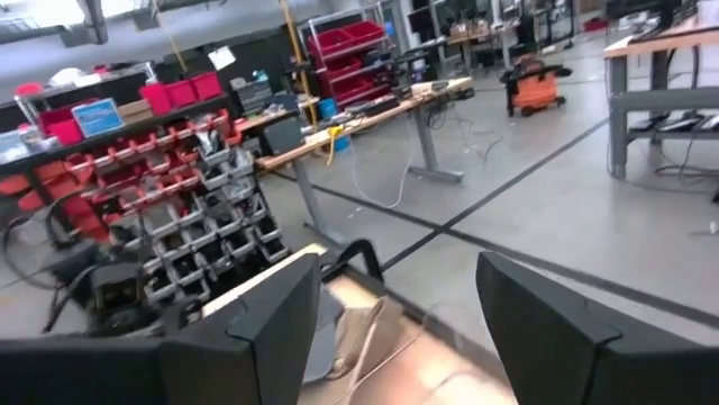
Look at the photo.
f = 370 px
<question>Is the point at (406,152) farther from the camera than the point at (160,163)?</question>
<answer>Yes.</answer>
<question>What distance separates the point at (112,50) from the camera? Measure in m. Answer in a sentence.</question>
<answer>From where the picture was taken, the point at (112,50) is about 4.17 metres away.</answer>
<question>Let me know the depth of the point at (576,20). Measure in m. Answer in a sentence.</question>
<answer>From where the picture was taken, the point at (576,20) is about 5.66 metres away.</answer>
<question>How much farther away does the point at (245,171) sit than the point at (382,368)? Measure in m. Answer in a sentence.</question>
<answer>Taking the point at (382,368) as the reference, the point at (245,171) is farther away by 1.69 metres.</answer>
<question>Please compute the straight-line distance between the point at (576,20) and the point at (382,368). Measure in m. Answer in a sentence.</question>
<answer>The segment joining the point at (576,20) and the point at (382,368) has a length of 6.89 metres.</answer>
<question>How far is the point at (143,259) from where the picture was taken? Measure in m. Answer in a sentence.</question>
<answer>In camera coordinates, the point at (143,259) has a depth of 2.04 metres.</answer>
